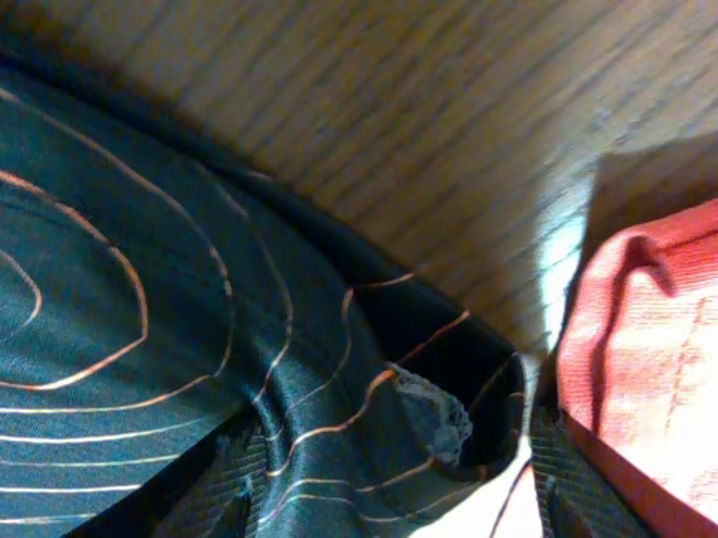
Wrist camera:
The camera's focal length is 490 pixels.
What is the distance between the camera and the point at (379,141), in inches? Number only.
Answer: 2.8
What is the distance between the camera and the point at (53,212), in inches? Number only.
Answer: 2.9
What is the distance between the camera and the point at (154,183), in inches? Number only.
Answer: 2.9
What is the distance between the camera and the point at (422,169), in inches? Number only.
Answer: 2.8
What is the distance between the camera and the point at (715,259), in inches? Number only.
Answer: 2.7
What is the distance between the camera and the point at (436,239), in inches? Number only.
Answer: 3.0
